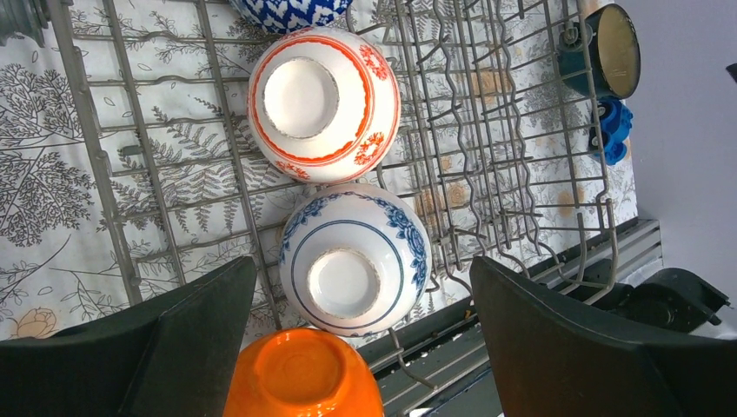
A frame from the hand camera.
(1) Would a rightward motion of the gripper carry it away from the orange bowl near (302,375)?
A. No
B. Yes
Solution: B
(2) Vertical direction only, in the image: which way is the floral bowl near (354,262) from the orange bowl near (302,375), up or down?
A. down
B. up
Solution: B
